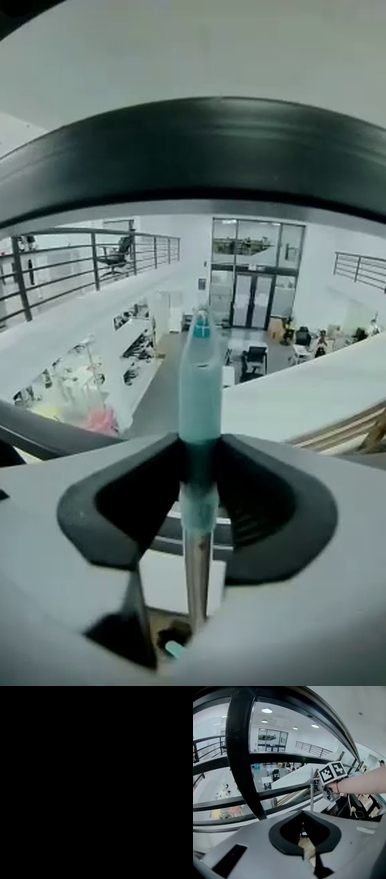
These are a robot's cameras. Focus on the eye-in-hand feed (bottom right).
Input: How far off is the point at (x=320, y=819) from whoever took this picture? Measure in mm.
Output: 67
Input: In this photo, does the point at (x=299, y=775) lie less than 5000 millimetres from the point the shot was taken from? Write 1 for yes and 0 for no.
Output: 1
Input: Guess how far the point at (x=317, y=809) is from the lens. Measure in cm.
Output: 75.2
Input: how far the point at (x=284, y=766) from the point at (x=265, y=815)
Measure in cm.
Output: 621.3
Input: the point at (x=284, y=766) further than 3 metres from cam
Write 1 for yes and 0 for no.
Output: 1
